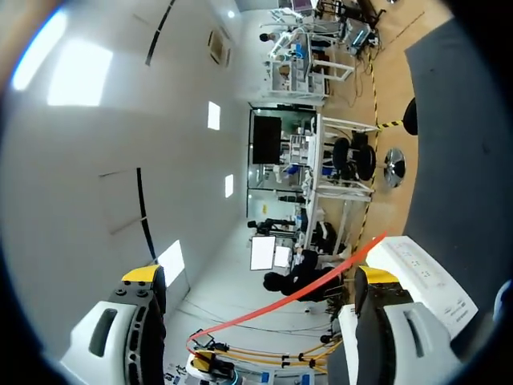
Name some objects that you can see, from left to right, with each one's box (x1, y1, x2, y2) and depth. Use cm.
white monitor: [250, 237, 276, 270]; 244.5 cm
black monitor: [252, 116, 281, 164]; 201.4 cm
white monitor: [274, 246, 291, 268]; 245.8 cm
white metal table: [304, 114, 378, 253]; 181.8 cm
white metal table: [305, 34, 354, 81]; 186.4 cm
black stool: [333, 138, 406, 188]; 125.9 cm

